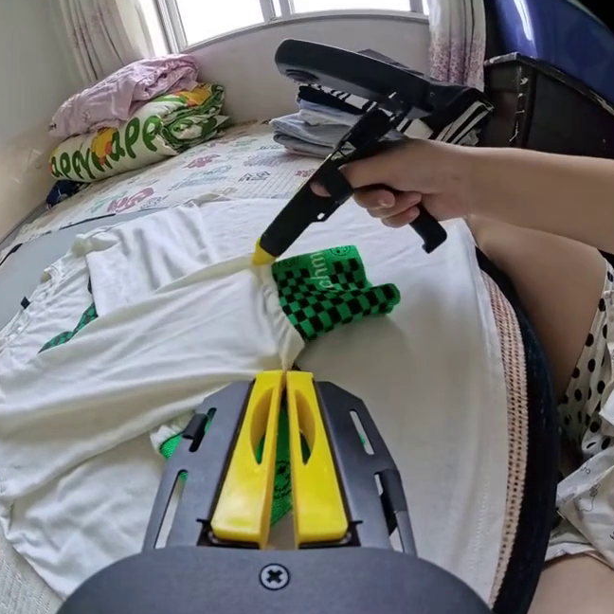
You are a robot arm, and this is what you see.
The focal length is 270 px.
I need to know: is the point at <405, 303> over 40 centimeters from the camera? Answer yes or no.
no

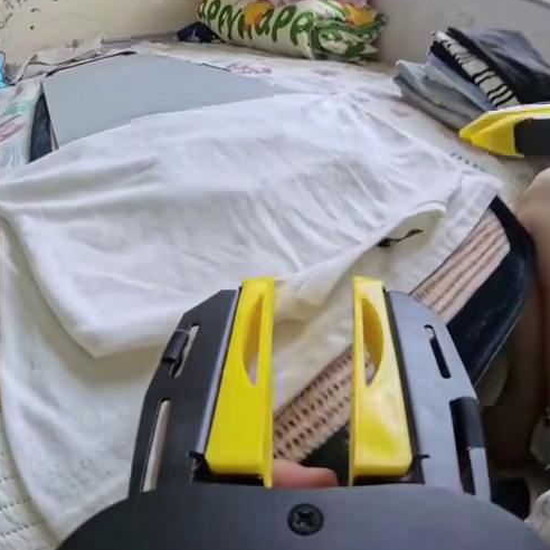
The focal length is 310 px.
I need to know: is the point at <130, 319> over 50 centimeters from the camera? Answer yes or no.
no

